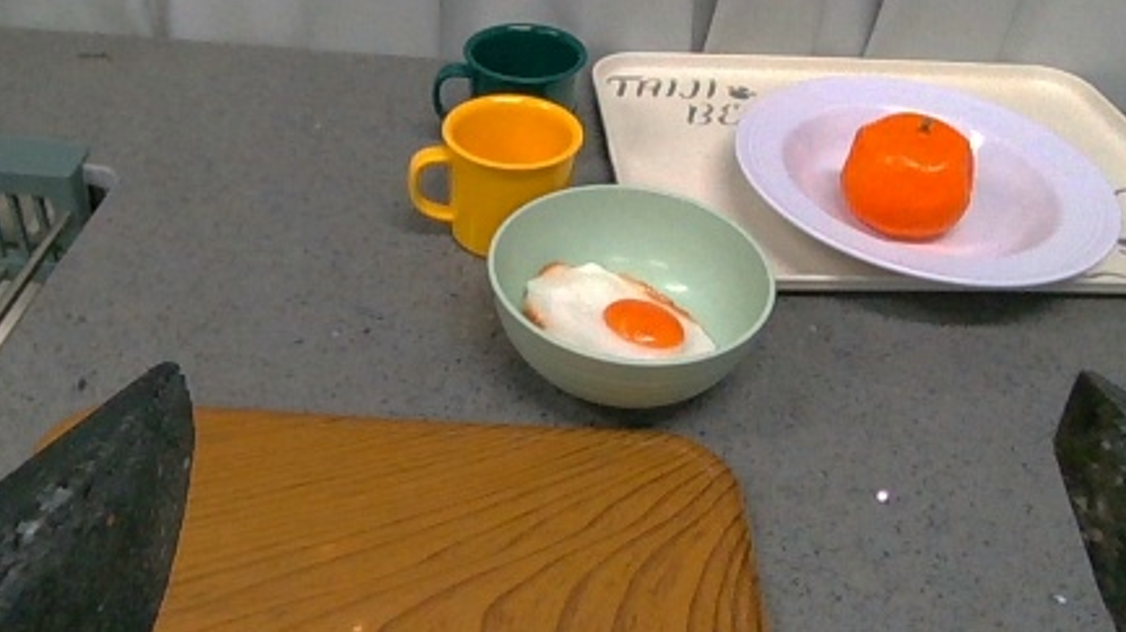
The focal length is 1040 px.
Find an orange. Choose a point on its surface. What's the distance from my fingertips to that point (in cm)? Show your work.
Where the fingertips would meet: at (626, 402), depth ≈ 10.2 cm
Orange: at (906, 178), depth ≈ 57.6 cm
Ahead = object depth − fingertip depth = 57.6 − 10.2 = 47.4 cm
Right of the fingertips ≈ 20.4 cm
Down from the fingertips ≈ -3.8 cm
Total distance = √(ahead² + right² + down²) = √(47.4² + 20.4² + (-3.8)²) = 51.7 cm
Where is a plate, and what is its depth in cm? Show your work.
Location: (1038, 224)
Opposite edges: (741, 119), (1113, 243)
Size in the image = √((1113 − 741)² + (243 − 119)²) = 392 px
Physical size ≈ 22.6 cm
Distance = focal length × physical size ÷ size in the image = 1040 × 22.6 ÷ 392 = 60.0 cm
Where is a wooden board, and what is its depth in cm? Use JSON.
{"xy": [427, 620], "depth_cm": 37.2}
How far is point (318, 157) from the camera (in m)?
0.66
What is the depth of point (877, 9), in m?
0.76
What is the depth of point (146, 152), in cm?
65.9
